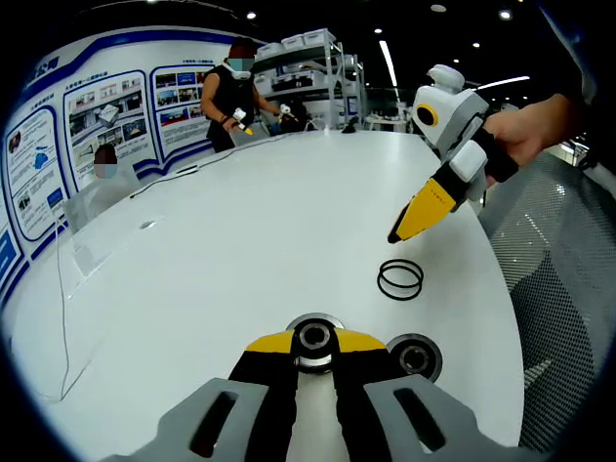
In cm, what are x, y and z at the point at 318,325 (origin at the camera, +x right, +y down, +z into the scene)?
(0.7, 6.2, 12.5)

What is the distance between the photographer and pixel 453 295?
0.490ft

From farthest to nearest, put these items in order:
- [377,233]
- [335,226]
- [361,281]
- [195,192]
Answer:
[195,192] > [335,226] > [377,233] > [361,281]

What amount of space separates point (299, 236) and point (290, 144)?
862mm

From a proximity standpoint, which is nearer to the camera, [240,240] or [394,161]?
[240,240]

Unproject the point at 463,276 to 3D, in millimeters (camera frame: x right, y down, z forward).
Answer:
(159, 46, 165)

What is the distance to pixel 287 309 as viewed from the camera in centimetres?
16.5

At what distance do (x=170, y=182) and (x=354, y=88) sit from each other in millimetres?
3165

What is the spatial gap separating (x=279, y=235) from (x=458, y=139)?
0.791 feet

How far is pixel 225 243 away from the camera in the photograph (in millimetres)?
260

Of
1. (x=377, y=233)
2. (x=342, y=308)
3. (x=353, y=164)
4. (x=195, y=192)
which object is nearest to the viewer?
(x=342, y=308)

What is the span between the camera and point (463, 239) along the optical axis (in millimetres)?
216

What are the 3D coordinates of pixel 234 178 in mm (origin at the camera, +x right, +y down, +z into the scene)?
(-204, -147, 541)

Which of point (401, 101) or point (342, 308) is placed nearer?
point (342, 308)

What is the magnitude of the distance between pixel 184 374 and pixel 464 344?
215 millimetres

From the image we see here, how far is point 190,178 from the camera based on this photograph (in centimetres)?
64.9

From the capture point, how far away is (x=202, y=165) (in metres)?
0.82

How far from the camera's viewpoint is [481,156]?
4.06 inches

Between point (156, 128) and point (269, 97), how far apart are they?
132.2 cm

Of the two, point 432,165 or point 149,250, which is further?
point 432,165

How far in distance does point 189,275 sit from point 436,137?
0.32 meters

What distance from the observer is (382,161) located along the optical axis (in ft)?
1.84

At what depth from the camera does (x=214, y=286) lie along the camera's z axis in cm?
19.2
